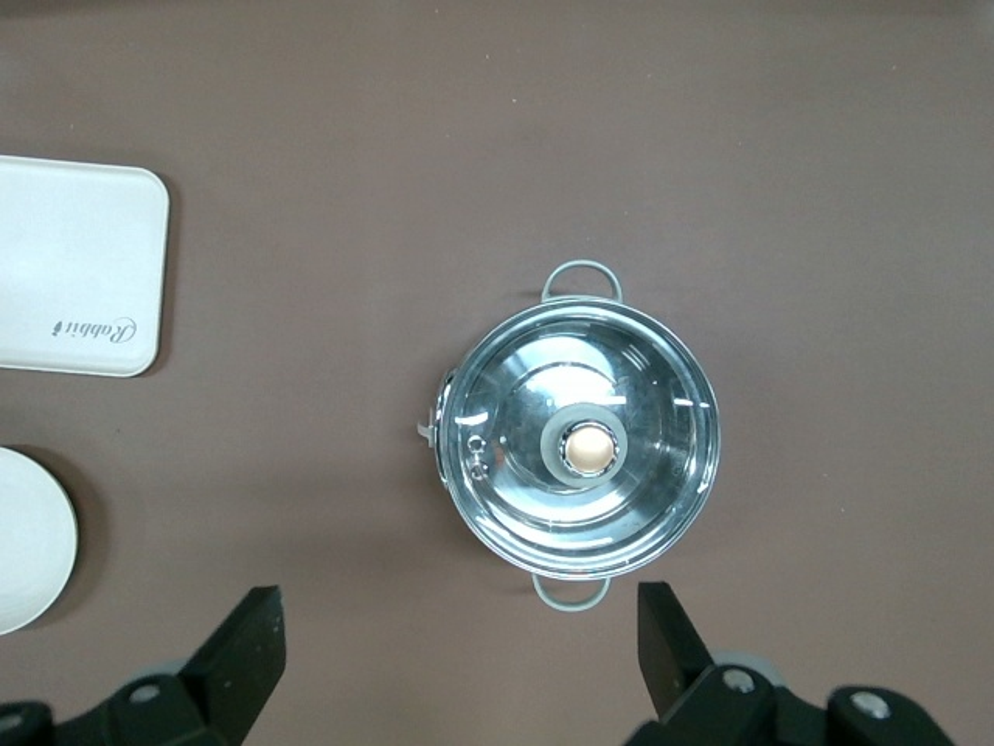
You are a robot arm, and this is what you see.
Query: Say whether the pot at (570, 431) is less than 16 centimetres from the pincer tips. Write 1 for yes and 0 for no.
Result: 0
